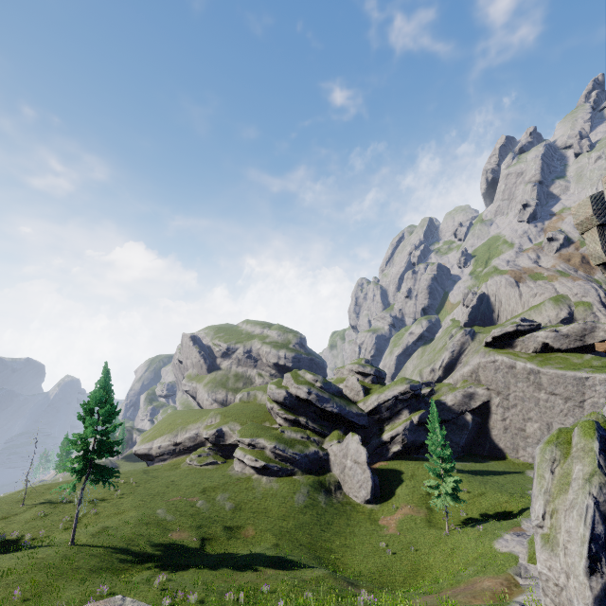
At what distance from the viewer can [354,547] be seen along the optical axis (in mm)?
33594

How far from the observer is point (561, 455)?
59.2ft

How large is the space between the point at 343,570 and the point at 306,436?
72.4 feet

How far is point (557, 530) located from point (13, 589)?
32.8 m

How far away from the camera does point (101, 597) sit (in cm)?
1967

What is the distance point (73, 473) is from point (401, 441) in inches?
1780

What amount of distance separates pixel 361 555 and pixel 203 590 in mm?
18481

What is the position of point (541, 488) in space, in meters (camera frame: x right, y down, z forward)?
(13.27, 10.32, 16.89)

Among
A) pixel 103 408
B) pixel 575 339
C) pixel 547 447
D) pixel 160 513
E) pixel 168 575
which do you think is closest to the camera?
pixel 547 447

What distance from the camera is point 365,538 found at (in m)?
35.2

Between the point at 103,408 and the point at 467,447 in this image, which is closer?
the point at 103,408

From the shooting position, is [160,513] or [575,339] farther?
[575,339]

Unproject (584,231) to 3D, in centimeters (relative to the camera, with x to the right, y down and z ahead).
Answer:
(1672, -424, 1798)

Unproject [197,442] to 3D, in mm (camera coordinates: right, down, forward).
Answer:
(-19785, 26173, 56781)

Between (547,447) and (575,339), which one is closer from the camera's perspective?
(547,447)

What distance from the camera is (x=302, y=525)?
36.1 metres

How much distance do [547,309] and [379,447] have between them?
47.8m

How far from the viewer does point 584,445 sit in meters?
17.5

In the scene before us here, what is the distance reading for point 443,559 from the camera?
29.3 m

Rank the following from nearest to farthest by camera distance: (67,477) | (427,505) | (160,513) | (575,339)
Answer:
1. (160,513)
2. (427,505)
3. (575,339)
4. (67,477)

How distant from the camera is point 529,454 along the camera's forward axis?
161 feet

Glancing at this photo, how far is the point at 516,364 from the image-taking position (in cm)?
5216

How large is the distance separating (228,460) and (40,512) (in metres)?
25.7
